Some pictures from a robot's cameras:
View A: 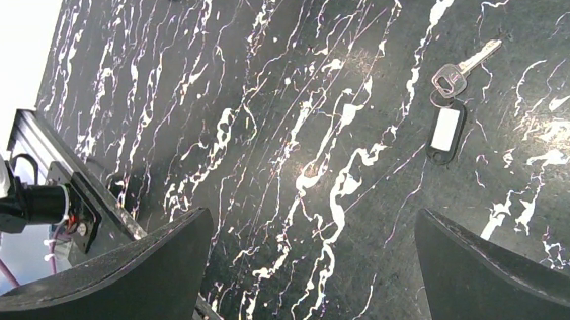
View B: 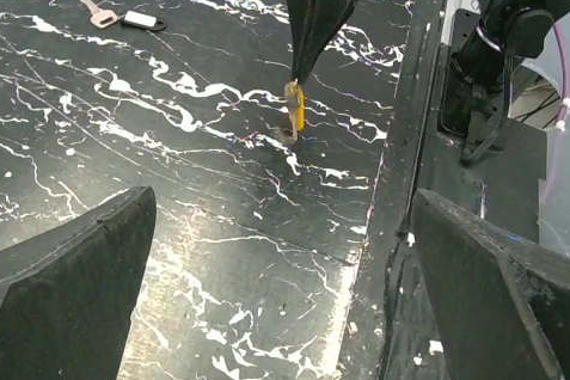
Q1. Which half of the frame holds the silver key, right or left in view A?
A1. right

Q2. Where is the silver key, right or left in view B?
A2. left

